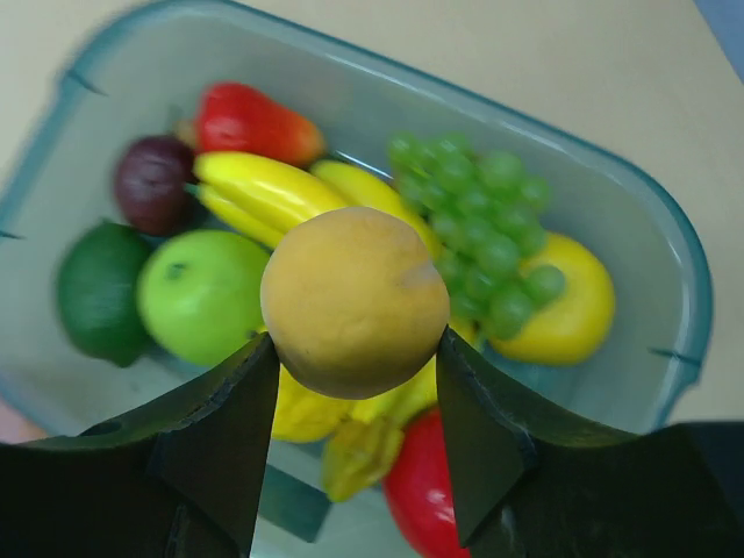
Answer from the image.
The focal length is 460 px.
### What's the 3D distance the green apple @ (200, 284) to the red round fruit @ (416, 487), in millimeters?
150

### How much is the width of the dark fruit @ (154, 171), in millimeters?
44

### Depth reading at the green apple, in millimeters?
243

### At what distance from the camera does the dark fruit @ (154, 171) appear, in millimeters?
280

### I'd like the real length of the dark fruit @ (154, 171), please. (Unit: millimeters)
63

